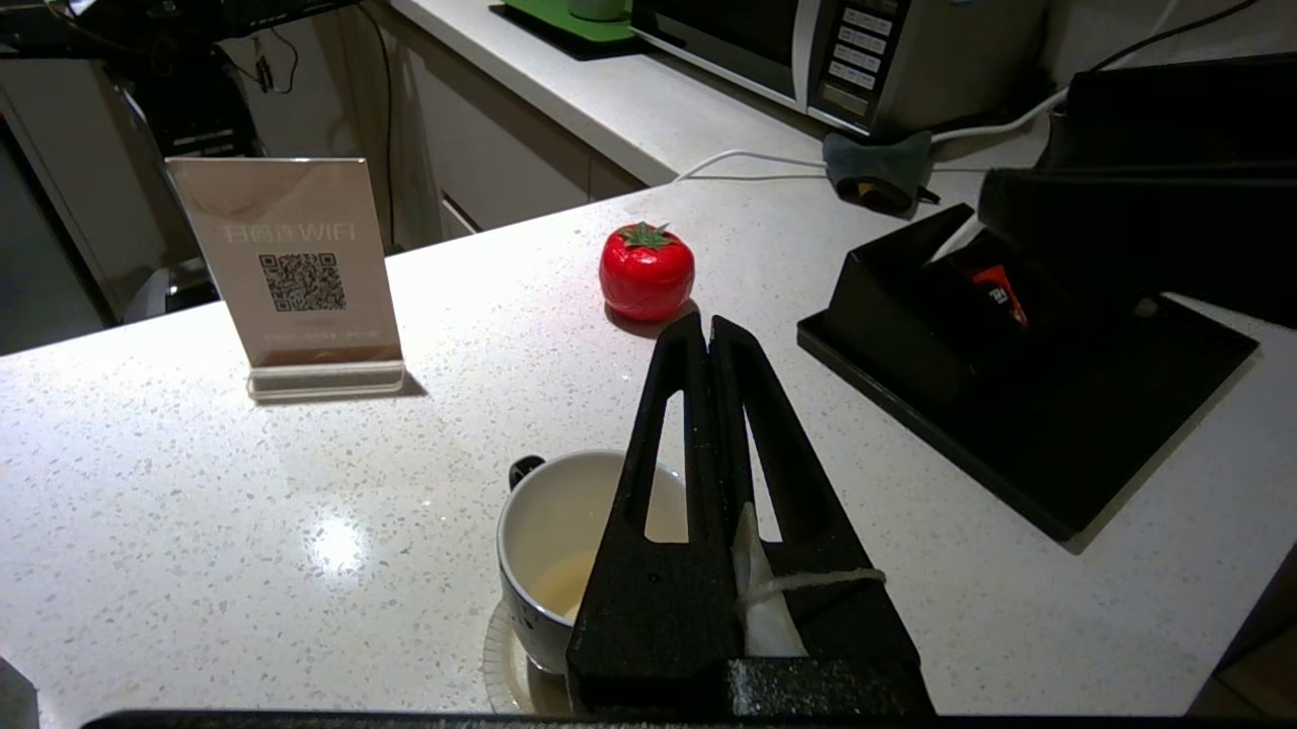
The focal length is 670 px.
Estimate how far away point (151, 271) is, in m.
1.487
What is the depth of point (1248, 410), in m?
0.533
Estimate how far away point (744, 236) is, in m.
0.664
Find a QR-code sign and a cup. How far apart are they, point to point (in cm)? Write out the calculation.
QR-code sign: at (304, 279), depth ~ 41.6 cm
Cup: at (564, 487), depth ~ 31.2 cm
Difference across the image ~ 20.9 cm
Depth difference = 41.6 - 31.2 = 10.4 cm
Distance = sqrt(difference across the image**2 + depth difference**2) = sqrt(20.9**2 + 10.4**2) = 23.3 cm
